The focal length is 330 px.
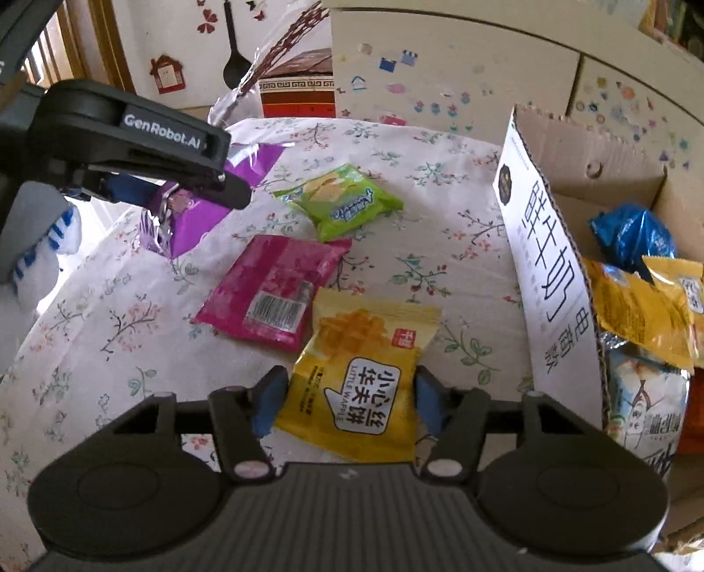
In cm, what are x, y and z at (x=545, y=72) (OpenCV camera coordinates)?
(19.5, -22.2, 22.3)

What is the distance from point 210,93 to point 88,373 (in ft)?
3.418

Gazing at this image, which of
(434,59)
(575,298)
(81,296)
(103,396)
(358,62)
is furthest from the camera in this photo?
(358,62)

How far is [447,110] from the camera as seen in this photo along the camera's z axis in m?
0.303

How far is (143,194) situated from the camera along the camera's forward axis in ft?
0.561

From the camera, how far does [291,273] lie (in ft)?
0.625

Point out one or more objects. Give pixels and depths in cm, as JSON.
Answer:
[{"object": "yellow waffle packet", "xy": [361, 379], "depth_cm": 12.9}, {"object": "open cardboard box", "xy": [550, 272], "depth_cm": 14.4}]

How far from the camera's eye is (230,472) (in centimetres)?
5.4

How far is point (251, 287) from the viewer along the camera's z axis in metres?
0.188

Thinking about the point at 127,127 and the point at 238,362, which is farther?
the point at 238,362

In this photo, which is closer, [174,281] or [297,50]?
[174,281]

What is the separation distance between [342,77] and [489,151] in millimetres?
182

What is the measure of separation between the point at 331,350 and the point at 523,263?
13.4 cm

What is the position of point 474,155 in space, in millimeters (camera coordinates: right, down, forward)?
(127, -142, 292)

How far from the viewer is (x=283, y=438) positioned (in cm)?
14.1

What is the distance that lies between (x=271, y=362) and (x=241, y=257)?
7.4 cm

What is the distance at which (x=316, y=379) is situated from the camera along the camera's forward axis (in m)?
0.131

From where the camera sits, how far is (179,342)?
0.180 m
